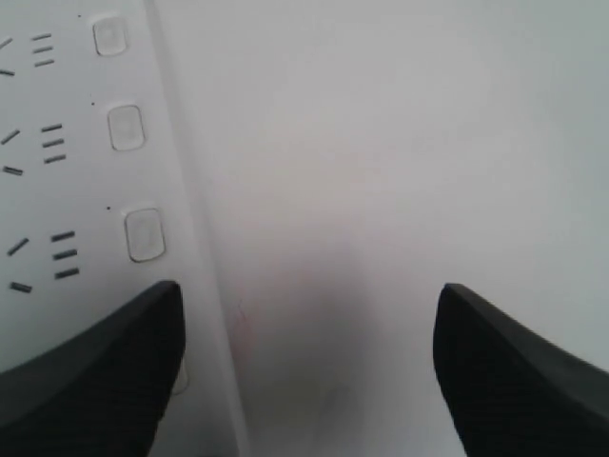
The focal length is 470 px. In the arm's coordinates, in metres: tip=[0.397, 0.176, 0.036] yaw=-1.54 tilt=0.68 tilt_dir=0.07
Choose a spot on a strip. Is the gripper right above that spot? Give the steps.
Strip: pixel (24, 242)
Going straight down, the gripper lands at: (309, 346)
Error right in the picture ≈ -0.091 m
Error up in the picture ≈ 0.031 m
Picture right, in the arm's axes = (cos(yaw), sin(yaw)) = (cos(-1.54), sin(-1.54)) = (0.031, -1.000)
Picture up, in the arm's axes = (-sin(yaw), cos(yaw)) = (1.000, 0.031)
Move = error right × picture right + error up × picture up = -0.091 × (0.031, -1.000) + 0.031 × (1.000, 0.031) = (0.028, 0.092) m
New position = tip + move = (0.397, 0.176) + (0.028, 0.092) = (0.425, 0.268) m
Distance to move = √(0.028² + 0.092²) = 0.096 m
Lined up (within 0.02 m)? 0.096 ≥ 0.02, so no
